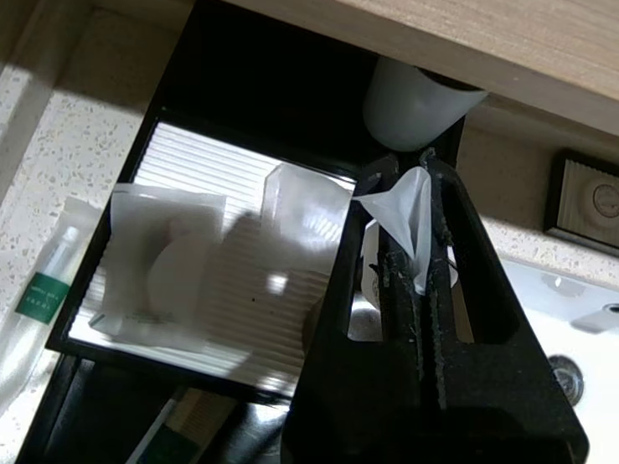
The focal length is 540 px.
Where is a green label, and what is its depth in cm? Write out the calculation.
Pixel: (47, 291)
Edge pixels: (32, 318), (52, 278)
Size in the image = √((52 − 32)² + (318 − 278)²) = 45 px
Physical size ≈ 2.8 cm
Depth = focal length × physical size ÷ size in the image = 540 × 2.8 ÷ 45 = 33.6 cm
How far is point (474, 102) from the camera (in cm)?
32.0
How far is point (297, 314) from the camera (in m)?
0.35
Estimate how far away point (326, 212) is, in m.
0.35
